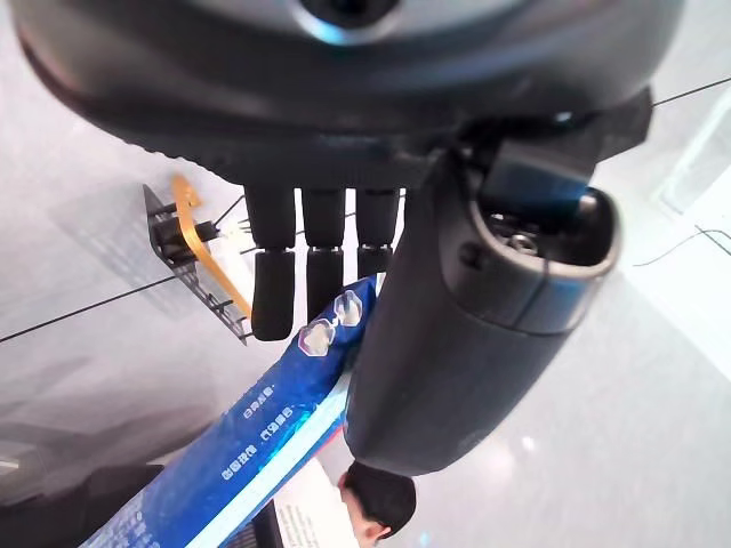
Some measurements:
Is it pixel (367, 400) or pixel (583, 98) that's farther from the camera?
Pixel (367, 400).
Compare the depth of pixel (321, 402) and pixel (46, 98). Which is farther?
Pixel (46, 98).
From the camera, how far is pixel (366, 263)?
Roughly 14.8cm.
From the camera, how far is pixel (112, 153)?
Roughly 41.7cm.
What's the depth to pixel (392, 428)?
Roughly 7.1cm.
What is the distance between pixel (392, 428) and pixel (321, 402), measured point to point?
Roughly 2.8cm.
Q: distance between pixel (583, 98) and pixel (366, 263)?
Roughly 10.8cm.
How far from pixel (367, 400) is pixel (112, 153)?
Roughly 49.4cm.
